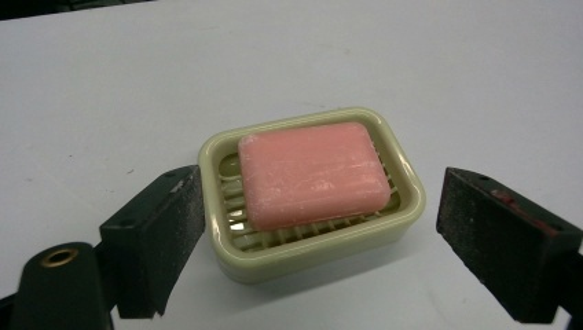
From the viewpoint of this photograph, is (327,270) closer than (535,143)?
Yes

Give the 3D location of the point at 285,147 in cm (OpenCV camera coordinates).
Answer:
(-0.3, -1.0, 16.3)

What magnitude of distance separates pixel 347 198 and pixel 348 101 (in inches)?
4.61

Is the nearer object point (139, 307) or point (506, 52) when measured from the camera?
point (139, 307)

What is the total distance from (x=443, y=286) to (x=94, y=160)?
23.9 cm

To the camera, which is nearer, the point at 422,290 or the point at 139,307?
the point at 139,307

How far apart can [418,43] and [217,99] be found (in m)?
0.202

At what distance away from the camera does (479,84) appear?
0.877 ft

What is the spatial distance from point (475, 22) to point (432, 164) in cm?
20.1

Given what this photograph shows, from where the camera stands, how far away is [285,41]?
277 mm

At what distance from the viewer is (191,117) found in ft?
0.741

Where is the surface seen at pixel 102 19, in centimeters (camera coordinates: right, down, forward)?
(-17.6, -13.5, 27.5)

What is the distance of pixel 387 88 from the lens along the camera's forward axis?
25.6 centimetres

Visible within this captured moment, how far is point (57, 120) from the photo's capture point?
21.6cm

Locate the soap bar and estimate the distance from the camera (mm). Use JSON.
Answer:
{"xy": [312, 171], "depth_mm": 157}

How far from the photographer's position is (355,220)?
0.568 feet

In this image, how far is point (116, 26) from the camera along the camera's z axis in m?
0.271

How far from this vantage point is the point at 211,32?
27.6 cm
